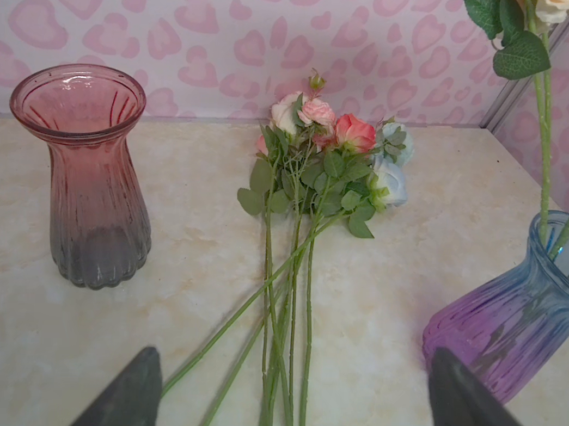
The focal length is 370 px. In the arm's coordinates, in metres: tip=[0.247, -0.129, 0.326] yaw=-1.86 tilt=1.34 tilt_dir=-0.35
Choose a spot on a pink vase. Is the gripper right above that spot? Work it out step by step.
Pink vase: at (78, 106)
Where the gripper would land: below the image
Gap right in the image ≈ -0.163 m
Gap up in the image ≈ 0.245 m
Image right, in the arm's axes = (cos(yaw), sin(yaw)) = (cos(-1.86), sin(-1.86)) = (-0.285, -0.958)
Image up, in the arm's axes = (-sin(yaw), cos(yaw)) = (0.958, -0.285)
Move = gap right × image right + gap up × image up = -0.163 × (-0.285, -0.958) + 0.245 × (0.958, -0.285) = (0.281, 0.086) m
Goal = tip + move = (0.247, -0.129) + (0.281, 0.086) = (0.528, -0.043) m
Length of the move = √(0.281² + 0.086²) = 0.294 m
Lined up (within 0.02 m)? 0.294 ≥ 0.02, so no
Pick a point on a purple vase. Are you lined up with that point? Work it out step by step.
Purple vase: at (507, 326)
Where the gripper would land: below the image
Gap right in the image ≈ 0.267 m
Gap up in the image ≈ 0.131 m
Image right, in the arm's axes = (cos(yaw), sin(yaw)) = (cos(-1.86), sin(-1.86)) = (-0.285, -0.958)
Image up, in the arm's axes = (-sin(yaw), cos(yaw)) = (0.958, -0.285)
Move = gap right × image right + gap up × image up = 0.267 × (-0.285, -0.958) + 0.131 × (0.958, -0.285) = (0.049, -0.293) m
Goal = tip + move = (0.247, -0.129) + (0.049, -0.293) = (0.296, -0.422) m
Length of the move = √(0.049² + (-0.293)²) = 0.297 m
Lined up (within 0.02 m)? 0.297 ≥ 0.02, so no
